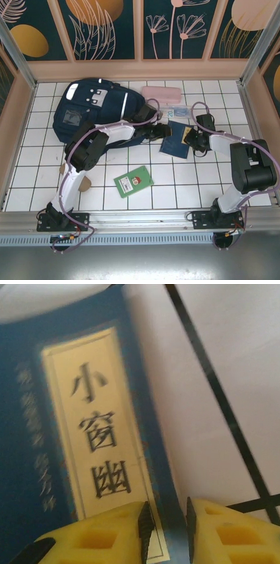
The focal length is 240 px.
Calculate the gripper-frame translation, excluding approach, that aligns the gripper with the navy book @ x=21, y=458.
That's 0.07 m left and 0.01 m up.
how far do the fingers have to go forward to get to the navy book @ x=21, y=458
About 0.03 m, forward only.
